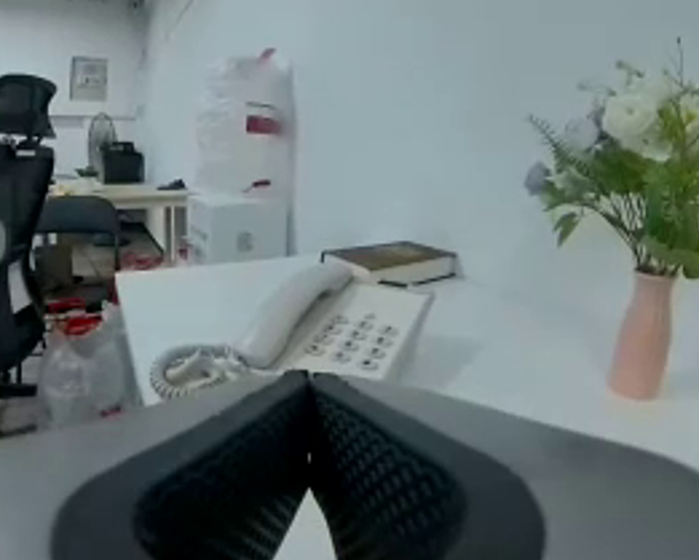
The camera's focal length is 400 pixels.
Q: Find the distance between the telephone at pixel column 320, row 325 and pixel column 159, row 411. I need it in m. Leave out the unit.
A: 0.367
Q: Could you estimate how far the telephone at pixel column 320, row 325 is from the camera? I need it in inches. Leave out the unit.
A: 18.0
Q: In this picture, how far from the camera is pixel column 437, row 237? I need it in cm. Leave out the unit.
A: 85.1
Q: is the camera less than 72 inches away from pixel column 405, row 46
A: yes
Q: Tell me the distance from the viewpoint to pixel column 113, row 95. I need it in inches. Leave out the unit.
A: 175.2
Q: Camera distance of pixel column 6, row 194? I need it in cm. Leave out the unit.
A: 96.7
